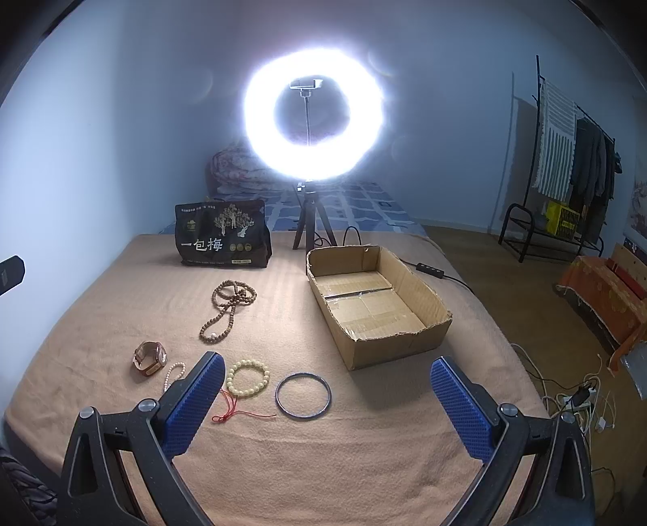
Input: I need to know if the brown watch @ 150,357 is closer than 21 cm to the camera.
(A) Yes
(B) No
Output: B
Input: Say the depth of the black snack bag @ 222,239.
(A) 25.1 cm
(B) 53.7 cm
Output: B
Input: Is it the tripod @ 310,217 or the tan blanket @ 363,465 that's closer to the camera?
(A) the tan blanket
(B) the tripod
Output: A
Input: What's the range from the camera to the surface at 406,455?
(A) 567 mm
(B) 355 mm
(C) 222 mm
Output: C
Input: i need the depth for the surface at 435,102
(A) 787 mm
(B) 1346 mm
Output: B
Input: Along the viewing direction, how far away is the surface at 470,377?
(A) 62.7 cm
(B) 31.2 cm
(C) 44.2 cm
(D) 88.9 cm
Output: B
